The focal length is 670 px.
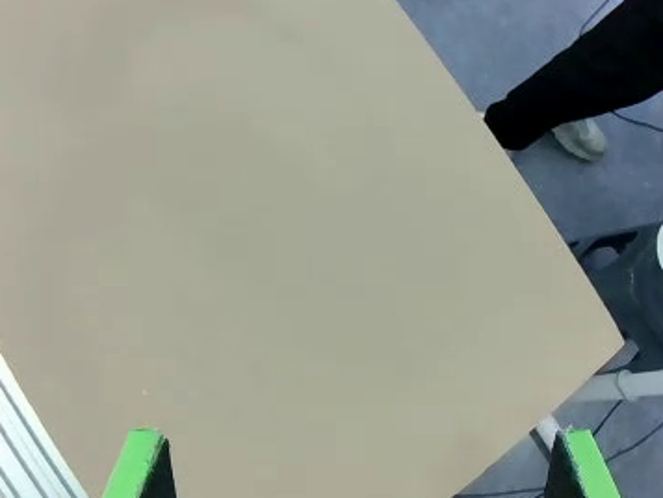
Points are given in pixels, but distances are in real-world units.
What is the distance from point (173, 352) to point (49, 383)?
130mm

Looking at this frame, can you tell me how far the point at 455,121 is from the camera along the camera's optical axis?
0.784m

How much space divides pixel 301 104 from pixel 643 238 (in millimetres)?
1012

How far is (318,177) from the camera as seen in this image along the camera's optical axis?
72.6 centimetres

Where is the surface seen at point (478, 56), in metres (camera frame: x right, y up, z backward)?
(0.427, 0.565, -1.890)

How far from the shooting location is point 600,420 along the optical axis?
1.708 meters

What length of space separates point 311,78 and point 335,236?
0.186 m

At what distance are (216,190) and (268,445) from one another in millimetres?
267

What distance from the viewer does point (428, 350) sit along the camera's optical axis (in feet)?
2.330

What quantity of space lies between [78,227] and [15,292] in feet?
0.305

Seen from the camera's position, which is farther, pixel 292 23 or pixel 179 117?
pixel 292 23

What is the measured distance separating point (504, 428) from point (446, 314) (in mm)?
142

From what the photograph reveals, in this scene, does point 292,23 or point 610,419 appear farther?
point 610,419

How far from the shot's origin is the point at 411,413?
2.261ft

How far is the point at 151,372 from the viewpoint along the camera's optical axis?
0.640m

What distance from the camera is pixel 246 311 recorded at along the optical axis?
0.676m

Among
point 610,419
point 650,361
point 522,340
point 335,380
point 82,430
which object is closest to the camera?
point 82,430

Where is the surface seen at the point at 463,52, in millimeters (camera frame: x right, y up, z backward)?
(381, 571, -1882)

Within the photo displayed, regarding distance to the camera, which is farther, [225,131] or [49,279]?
[225,131]

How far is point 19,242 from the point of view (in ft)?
2.093

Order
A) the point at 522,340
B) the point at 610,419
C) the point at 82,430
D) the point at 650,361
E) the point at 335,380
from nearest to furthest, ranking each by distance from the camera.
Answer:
the point at 82,430, the point at 335,380, the point at 522,340, the point at 650,361, the point at 610,419

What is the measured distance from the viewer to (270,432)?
0.653 meters

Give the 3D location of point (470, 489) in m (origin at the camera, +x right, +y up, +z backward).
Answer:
(0.353, -0.608, -1.610)
